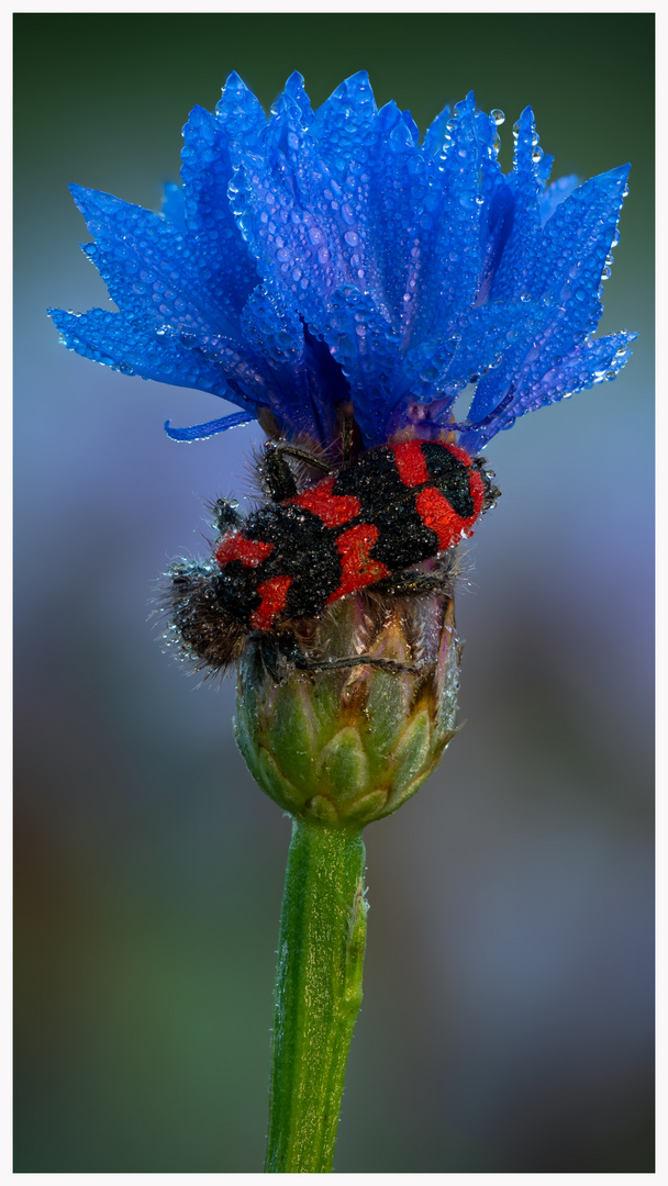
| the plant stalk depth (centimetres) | 5.5 |
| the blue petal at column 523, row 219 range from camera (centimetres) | 5.5 |
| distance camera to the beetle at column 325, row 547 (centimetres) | 5.6 |
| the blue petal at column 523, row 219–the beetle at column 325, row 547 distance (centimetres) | 1.5 |
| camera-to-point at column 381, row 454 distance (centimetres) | 5.7 |
